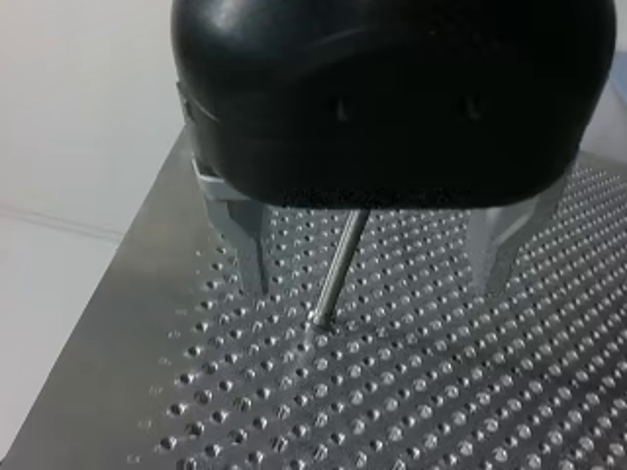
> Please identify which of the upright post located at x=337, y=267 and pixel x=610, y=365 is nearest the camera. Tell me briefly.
Going with the upright post located at x=337, y=267.
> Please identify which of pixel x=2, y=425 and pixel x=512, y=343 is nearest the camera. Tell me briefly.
Going with pixel x=512, y=343.
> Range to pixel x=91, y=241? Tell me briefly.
57.1 inches, roughly.
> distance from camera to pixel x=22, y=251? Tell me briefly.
53.5 inches, roughly.
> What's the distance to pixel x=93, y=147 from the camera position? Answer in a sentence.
The depth is 52.7 inches.
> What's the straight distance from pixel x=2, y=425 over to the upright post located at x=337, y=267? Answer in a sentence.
It's about 35.2 inches.
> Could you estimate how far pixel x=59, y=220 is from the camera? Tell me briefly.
Somewhere near 57.0 inches.
